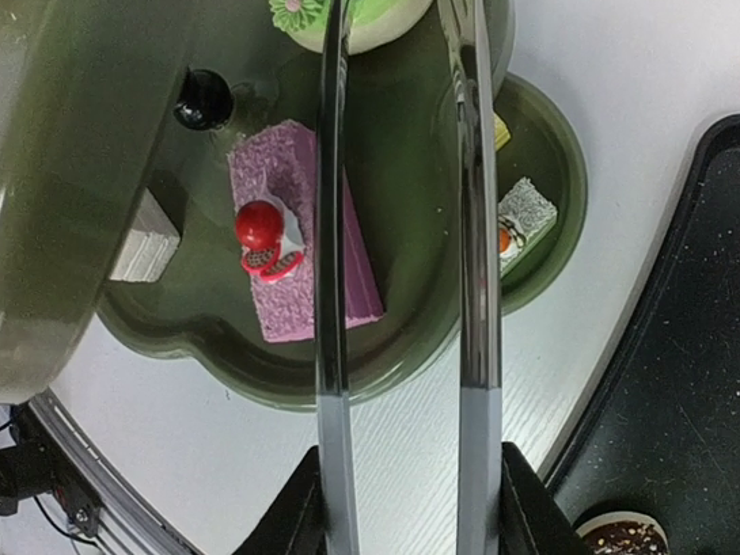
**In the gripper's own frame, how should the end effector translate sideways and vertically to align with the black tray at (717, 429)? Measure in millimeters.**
190 right and 127 down

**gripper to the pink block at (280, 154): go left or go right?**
left

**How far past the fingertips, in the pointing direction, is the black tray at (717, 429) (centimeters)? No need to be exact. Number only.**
9

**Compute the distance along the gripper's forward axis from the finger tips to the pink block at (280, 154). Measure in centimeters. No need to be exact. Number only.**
7

